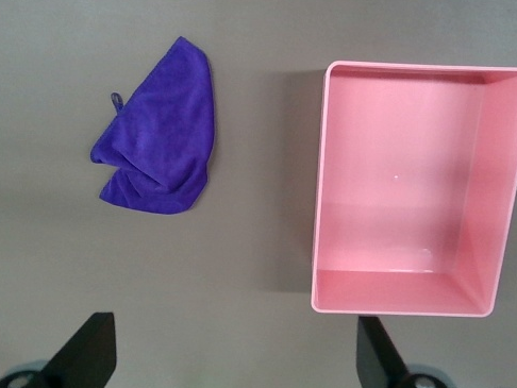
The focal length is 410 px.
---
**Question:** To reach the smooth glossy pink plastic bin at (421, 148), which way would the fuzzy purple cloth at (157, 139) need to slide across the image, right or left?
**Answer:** right

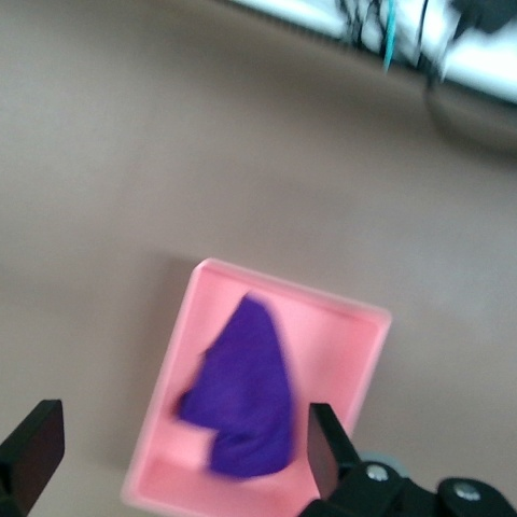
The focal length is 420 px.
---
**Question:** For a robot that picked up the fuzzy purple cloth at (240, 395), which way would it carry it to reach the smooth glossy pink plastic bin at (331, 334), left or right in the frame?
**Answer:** right

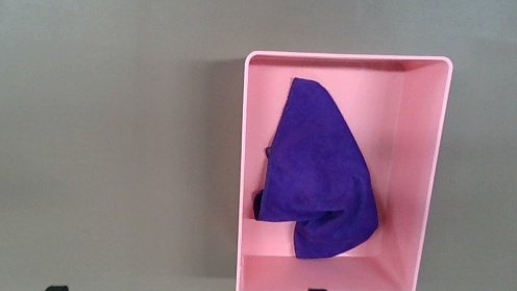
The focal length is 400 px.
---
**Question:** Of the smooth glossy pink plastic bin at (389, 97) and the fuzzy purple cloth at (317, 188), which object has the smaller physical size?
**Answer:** the fuzzy purple cloth

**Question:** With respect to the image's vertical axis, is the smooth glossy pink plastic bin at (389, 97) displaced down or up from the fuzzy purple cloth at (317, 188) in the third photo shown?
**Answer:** up

